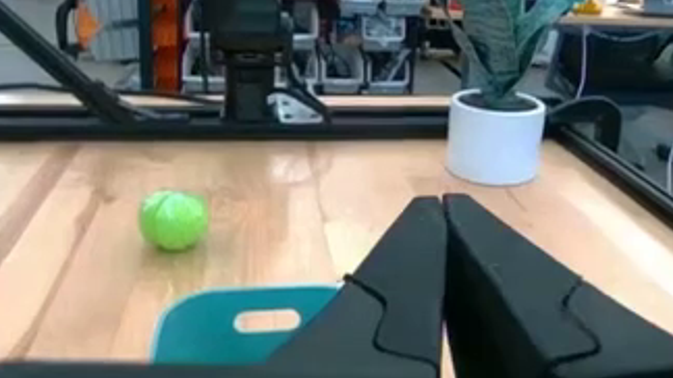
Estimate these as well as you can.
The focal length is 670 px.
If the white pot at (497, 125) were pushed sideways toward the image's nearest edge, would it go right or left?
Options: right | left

right

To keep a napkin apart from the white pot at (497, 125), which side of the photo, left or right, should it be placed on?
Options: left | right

left

